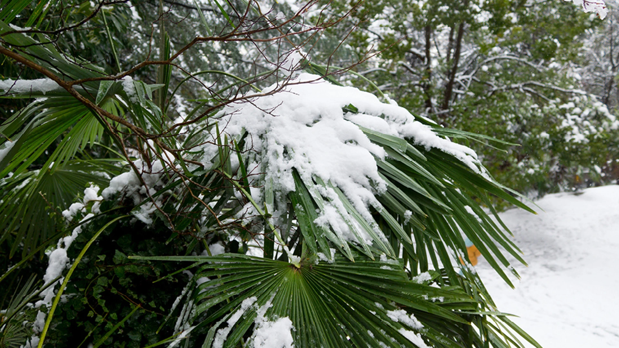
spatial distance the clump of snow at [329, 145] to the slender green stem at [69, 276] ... 64.9 cm.
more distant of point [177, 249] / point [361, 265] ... Point [177, 249].
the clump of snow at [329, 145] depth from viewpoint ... 107.4 cm.
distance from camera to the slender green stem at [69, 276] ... 95.8 cm.
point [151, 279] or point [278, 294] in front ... Point [278, 294].
